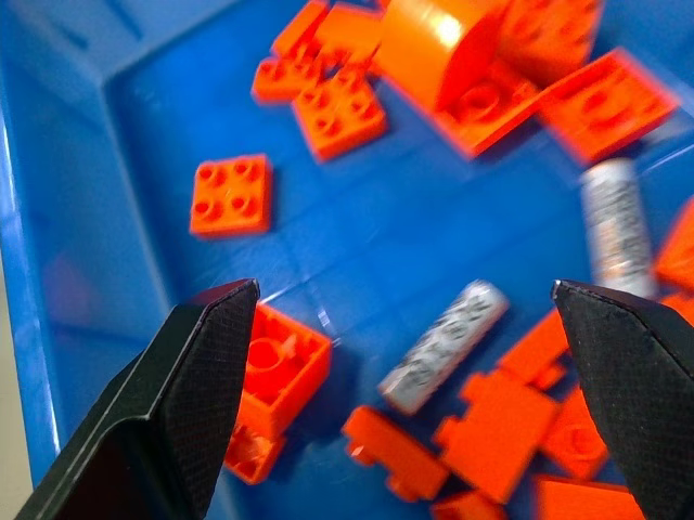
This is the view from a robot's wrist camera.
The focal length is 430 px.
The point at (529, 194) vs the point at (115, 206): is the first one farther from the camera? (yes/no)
no
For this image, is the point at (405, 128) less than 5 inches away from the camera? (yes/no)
no
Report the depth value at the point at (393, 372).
The camera is 5 inches from the point at (393, 372).
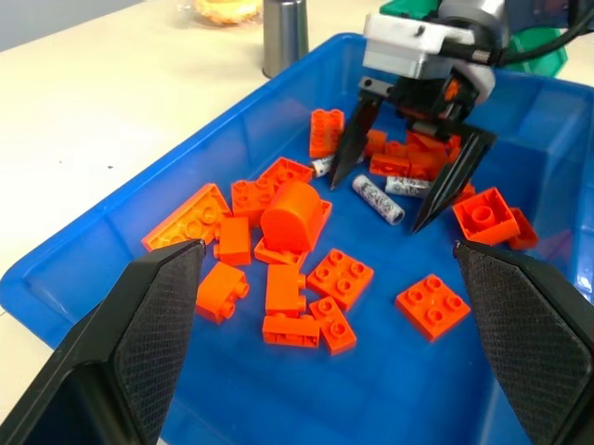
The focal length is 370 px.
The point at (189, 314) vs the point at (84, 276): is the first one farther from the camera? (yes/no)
no
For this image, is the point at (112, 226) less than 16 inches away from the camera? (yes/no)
yes
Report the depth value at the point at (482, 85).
The camera is 9 inches from the point at (482, 85).
